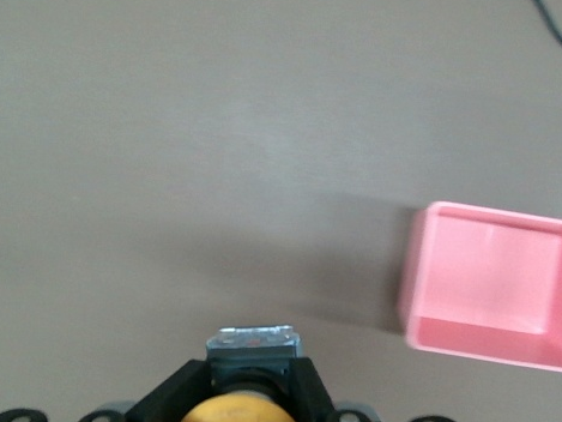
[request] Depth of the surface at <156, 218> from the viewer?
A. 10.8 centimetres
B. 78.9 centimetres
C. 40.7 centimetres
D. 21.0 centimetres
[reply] C.
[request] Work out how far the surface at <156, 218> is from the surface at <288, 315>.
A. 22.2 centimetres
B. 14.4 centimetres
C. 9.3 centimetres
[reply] B.
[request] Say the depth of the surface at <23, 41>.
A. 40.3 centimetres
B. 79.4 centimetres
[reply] A.
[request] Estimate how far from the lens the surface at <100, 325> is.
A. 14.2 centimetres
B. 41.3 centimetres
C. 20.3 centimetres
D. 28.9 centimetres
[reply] B.
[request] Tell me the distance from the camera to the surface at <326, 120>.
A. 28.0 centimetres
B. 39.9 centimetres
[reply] B.
